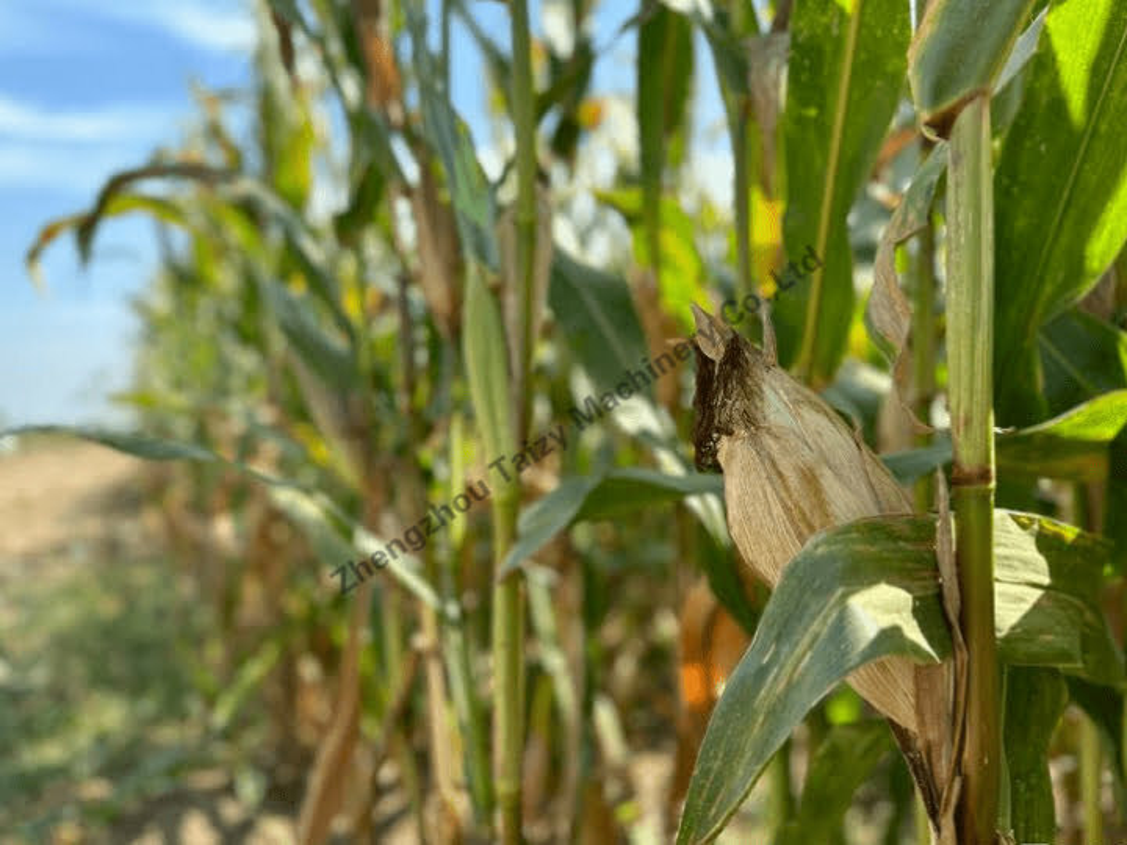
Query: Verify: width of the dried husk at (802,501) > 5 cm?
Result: yep
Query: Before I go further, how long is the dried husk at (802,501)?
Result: Roughly 24.2 cm.
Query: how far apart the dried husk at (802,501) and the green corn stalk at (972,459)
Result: 9.4 cm
